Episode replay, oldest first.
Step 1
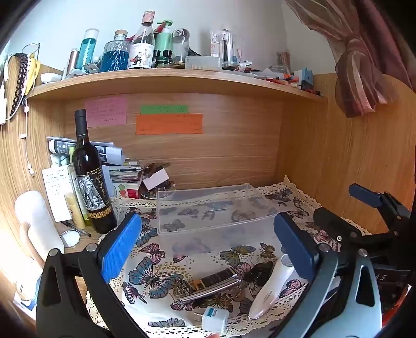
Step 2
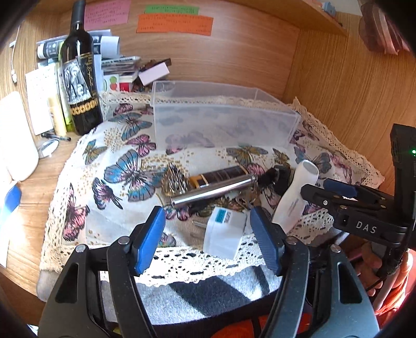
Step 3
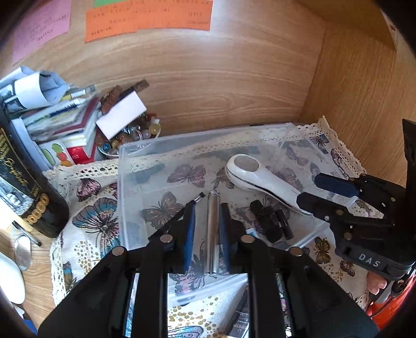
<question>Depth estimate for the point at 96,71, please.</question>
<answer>17.5 cm</answer>
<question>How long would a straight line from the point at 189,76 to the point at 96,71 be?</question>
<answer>16.5 cm</answer>
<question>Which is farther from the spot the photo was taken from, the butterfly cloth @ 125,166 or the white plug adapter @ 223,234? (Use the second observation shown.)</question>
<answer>The butterfly cloth</answer>
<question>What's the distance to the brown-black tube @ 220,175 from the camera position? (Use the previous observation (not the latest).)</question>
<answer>19.5 cm</answer>
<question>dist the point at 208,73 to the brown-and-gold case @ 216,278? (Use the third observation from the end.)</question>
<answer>35.0 cm</answer>
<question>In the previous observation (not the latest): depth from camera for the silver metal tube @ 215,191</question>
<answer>16.9 cm</answer>
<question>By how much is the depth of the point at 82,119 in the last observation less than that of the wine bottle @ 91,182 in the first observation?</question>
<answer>12.4 cm</answer>
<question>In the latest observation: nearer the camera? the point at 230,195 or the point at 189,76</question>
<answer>The point at 230,195</answer>
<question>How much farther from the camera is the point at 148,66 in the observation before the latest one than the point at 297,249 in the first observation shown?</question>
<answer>23.0 cm</answer>
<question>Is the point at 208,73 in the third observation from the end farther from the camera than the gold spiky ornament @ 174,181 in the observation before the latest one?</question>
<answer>Yes</answer>
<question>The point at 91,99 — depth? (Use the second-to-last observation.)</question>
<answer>22.0 cm</answer>
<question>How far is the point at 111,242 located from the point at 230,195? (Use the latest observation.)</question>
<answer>16.4 cm</answer>
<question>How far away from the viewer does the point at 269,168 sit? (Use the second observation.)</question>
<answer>23.6 cm</answer>
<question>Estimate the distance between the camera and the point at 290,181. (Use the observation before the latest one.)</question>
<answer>20.3 cm</answer>
